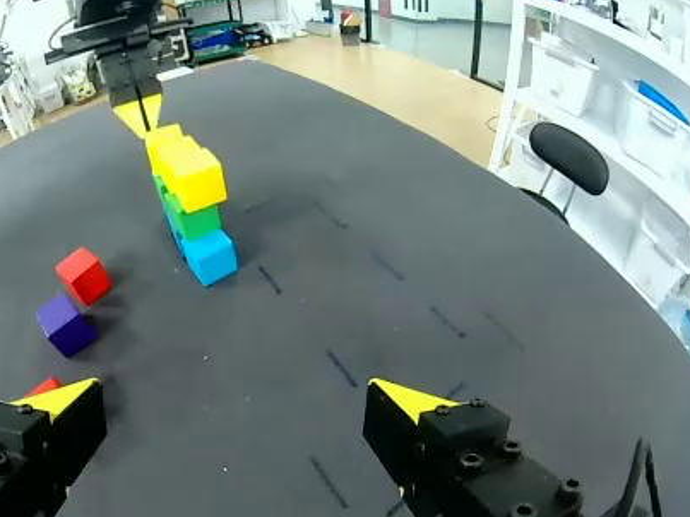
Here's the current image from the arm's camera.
<question>From where this photo was taken, how far away is pixel (543, 327)?</question>
<answer>25.2 cm.</answer>
<question>Which of these is closer to the viewer: pixel (374, 207) or pixel (57, 76)?</question>
<answer>Pixel (374, 207).</answer>
<question>Between pixel (305, 64) and pixel (286, 158), which is further from where the shot was taken?</question>
<answer>Pixel (305, 64).</answer>
<question>What's the straight distance from pixel (305, 64) over to pixel (146, 368)?</question>
<answer>351.8 cm.</answer>
<question>Any idea how far pixel (129, 26) is from pixel (374, 207)?</question>
<answer>27.3 cm.</answer>
